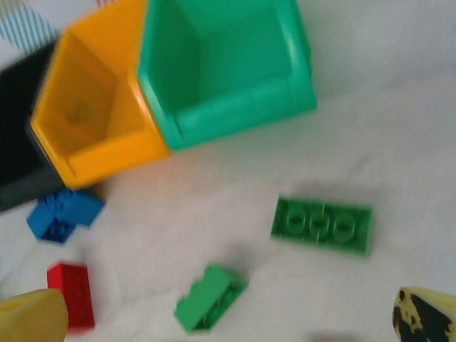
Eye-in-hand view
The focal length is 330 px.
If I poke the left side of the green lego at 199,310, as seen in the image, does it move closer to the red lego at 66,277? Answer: no
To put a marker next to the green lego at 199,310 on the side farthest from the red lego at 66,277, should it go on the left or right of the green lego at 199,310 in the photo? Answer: right
